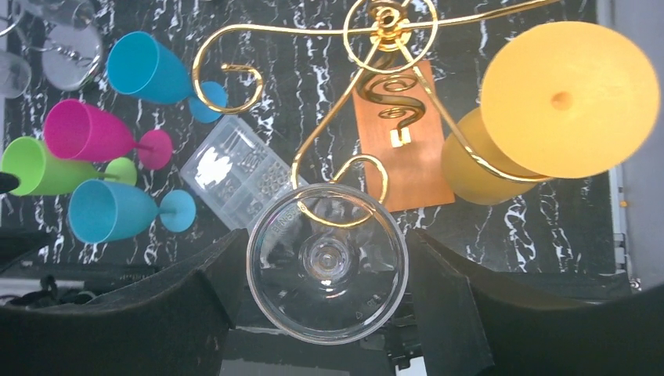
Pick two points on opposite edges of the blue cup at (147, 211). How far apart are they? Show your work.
Physical span ≈ 18.2 cm
Edges: (69, 211), (195, 211)
Span in the image = 195 - 69 = 126 px
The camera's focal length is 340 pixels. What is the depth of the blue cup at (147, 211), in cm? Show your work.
Distance = focal length * physical span / span in the image = 340 * 18.2 / 126 = 49.1 cm
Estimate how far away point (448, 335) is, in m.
0.095
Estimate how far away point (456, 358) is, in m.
0.090
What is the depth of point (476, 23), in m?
0.499
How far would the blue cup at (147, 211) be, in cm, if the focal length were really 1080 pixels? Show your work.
Distance = focal length * physical span / span in the image = 1080 * 18.2 / 126 = 156.0 cm
